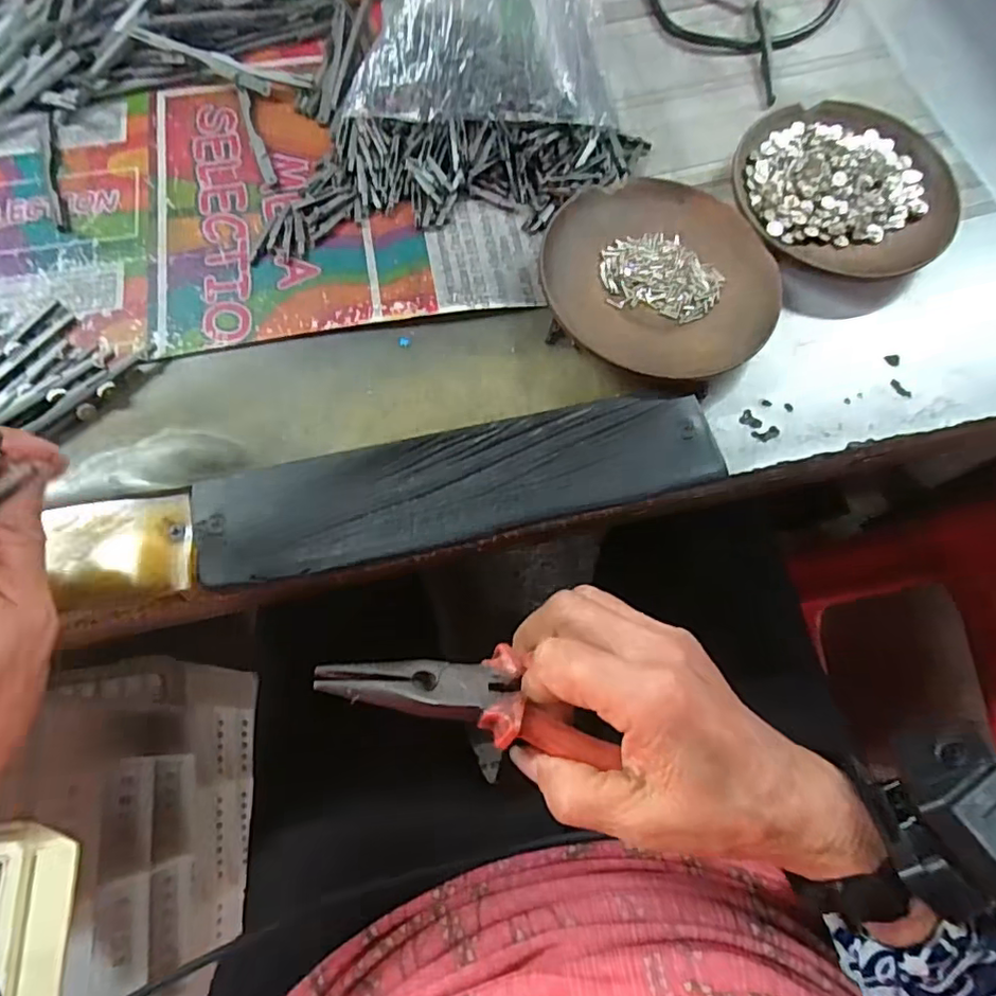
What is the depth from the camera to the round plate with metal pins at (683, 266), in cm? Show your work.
Edges: (539, 276), (781, 276)
Actual span across the line of sight ≈ 11.9 cm
Span in the image = 781 - 539 = 242 px
Focal length ≈ 610 px
Depth = focal length * actual span / span in the image = 610 * 11.9 / 242 = 30.0 cm
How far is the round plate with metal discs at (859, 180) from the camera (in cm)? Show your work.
Edges: (733, 190), (959, 190)
Actual span across the line of sight ≈ 12.1 cm
Span in the image = 959 - 733 = 226 px
Depth = focal length * actual span / span in the image = 610 * 12.1 / 226 = 32.7 cm
